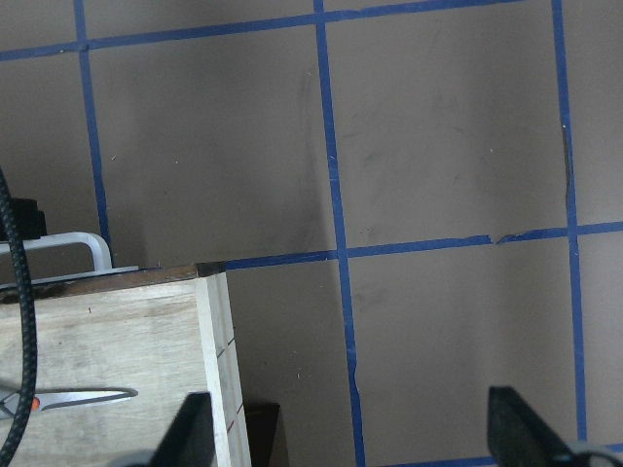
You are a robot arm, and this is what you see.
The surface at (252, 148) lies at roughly 0.46 m from the camera.
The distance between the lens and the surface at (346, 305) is 0.47 m.
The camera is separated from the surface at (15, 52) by 0.45 m.
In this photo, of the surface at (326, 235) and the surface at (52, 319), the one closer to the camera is the surface at (52, 319).
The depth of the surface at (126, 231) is 0.47 m.
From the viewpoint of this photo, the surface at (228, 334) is 0.35 m away.
